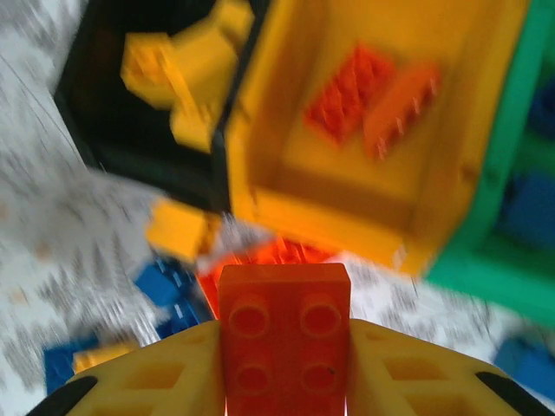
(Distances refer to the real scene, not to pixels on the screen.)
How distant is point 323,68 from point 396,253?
144 millimetres

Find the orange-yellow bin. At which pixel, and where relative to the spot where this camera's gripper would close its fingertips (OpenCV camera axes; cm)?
(329,222), offset (2.7, -2.7, 10.3)

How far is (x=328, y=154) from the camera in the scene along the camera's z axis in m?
0.242

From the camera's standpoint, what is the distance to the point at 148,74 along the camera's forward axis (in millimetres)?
233

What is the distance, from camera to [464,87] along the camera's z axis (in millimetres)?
180

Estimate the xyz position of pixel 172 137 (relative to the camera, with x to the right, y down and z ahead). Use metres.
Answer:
(-0.086, -0.056, 0.268)

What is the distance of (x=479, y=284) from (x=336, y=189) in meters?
0.104

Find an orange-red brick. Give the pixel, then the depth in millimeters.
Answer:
(285, 321), 81 millimeters

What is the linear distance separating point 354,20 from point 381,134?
10.0 centimetres

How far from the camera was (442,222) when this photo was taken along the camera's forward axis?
161mm

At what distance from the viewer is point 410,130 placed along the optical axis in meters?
0.232

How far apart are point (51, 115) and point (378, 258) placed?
30.0cm

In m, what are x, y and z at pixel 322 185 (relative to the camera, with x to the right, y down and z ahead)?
(0.030, -0.015, 0.240)

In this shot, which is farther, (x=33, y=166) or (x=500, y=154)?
(x=33, y=166)

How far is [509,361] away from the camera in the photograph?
0.195 meters

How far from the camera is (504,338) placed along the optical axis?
0.213 meters

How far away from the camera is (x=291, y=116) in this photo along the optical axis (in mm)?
240

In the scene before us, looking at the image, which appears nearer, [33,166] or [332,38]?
[332,38]

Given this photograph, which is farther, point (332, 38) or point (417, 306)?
point (332, 38)
